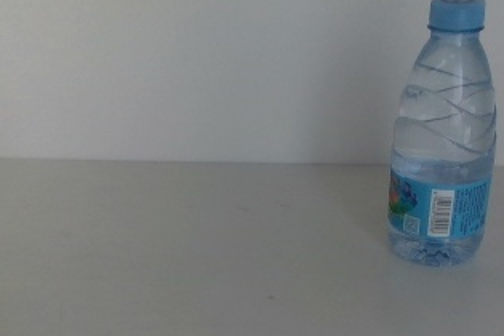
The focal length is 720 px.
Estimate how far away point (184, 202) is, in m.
0.576
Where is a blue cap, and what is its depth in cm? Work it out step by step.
Position in the image: (455, 15)
Edge pixels: (429, 14), (484, 14)
Apparent span = 484 - 429 = 55 px
True span ~ 3.1 cm
Distance from the camera = focal length * true span / apparent span = 720 * 3.1 / 55 = 40.6 cm
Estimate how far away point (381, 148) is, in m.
0.642
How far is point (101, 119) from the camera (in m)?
0.631
